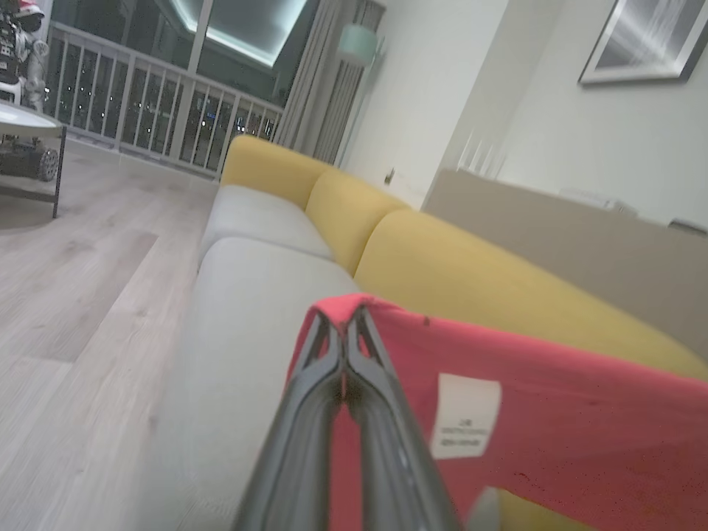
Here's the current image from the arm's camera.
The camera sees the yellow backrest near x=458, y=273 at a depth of 95 cm.
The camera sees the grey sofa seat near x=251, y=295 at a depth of 87 cm.
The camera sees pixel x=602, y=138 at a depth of 125 cm.
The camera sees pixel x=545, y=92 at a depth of 152 cm.
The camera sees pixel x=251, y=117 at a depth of 286 cm.
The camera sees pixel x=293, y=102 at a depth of 277 cm.
